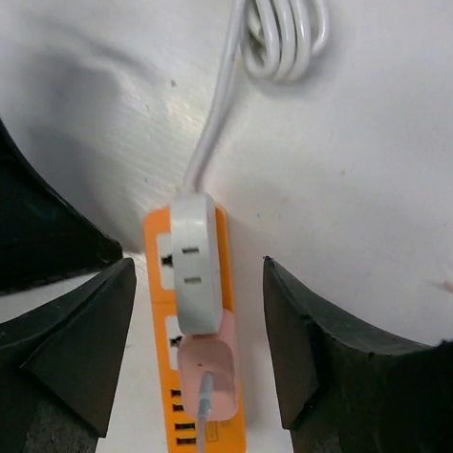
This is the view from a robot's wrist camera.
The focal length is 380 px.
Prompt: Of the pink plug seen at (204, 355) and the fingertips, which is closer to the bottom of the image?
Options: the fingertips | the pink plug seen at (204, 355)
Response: the pink plug seen at (204, 355)

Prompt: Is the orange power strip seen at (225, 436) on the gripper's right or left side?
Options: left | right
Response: right

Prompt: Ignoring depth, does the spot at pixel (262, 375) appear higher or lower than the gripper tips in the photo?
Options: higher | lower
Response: lower

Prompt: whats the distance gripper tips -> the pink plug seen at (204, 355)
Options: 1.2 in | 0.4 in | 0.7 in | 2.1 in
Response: 2.1 in

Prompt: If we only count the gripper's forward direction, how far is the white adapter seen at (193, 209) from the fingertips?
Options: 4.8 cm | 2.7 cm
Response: 2.7 cm

